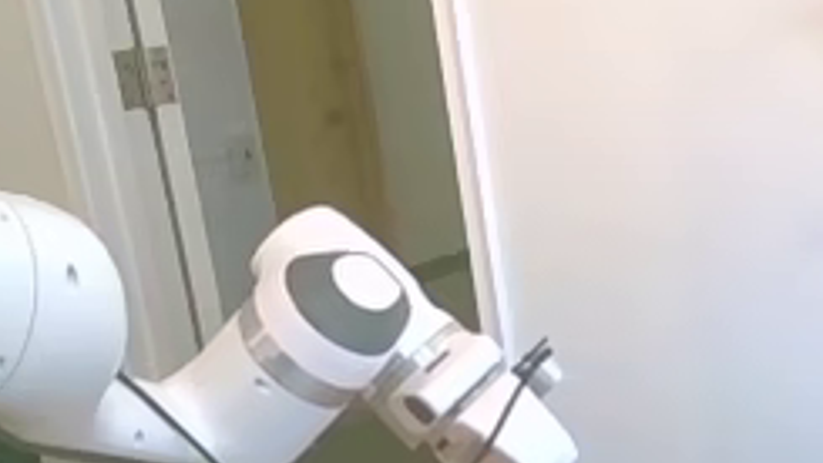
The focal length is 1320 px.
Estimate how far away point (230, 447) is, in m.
0.854
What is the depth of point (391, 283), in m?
0.882
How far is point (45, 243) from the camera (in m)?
0.636
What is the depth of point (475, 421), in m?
0.860
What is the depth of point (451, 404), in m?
0.868
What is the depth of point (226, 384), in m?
0.844
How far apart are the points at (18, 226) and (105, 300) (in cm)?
5.6
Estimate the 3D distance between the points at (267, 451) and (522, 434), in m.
0.167
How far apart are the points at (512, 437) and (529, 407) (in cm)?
2.3
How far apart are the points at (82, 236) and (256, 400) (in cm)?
20.2
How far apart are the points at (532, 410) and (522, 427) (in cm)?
1.3
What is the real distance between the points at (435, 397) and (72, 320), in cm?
27.4
